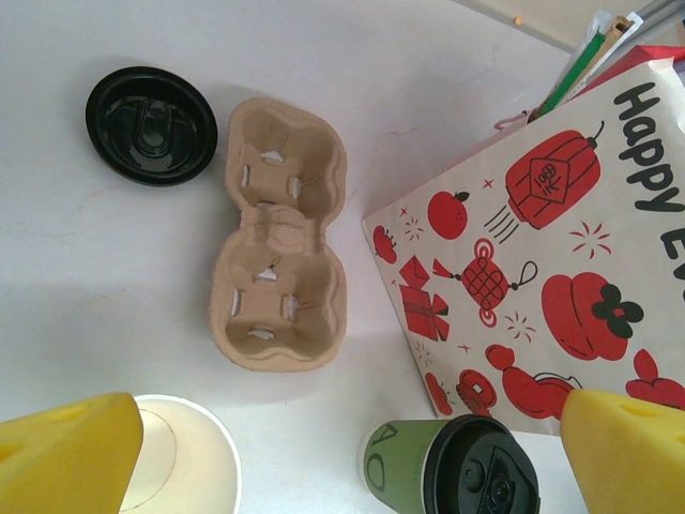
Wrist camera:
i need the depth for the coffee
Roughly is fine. Roughly 0.26 m.
